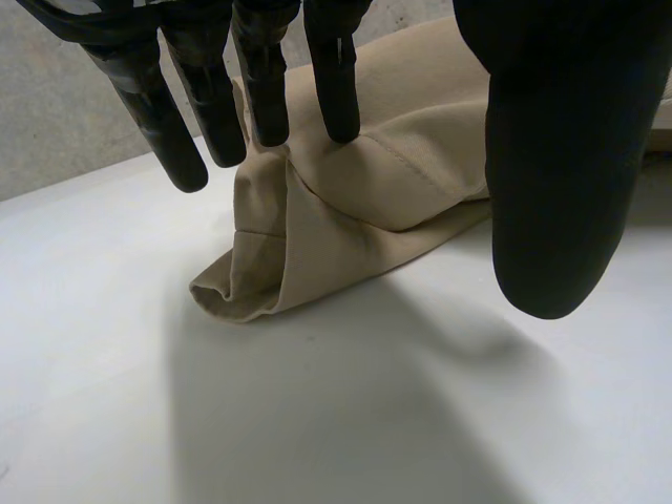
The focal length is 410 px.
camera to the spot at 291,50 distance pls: 63.7cm
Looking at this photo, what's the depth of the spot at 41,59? 53.6cm
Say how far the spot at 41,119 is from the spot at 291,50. 36.8cm
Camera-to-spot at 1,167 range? 56.7cm
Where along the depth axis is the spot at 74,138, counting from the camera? 58.3cm
